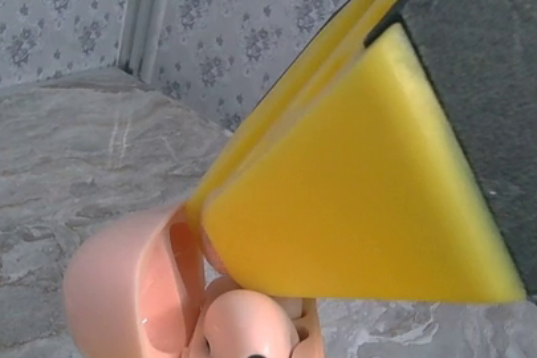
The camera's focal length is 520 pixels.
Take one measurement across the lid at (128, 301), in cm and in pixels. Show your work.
True size ≈ 1.7 cm
Opposite edges: (65, 307), (188, 297)
Apparent size = √((188 − 65)² + (307 − 297)²) = 123 px
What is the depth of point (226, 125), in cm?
79.3
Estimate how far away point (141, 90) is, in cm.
71.7
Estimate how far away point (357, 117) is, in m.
0.052
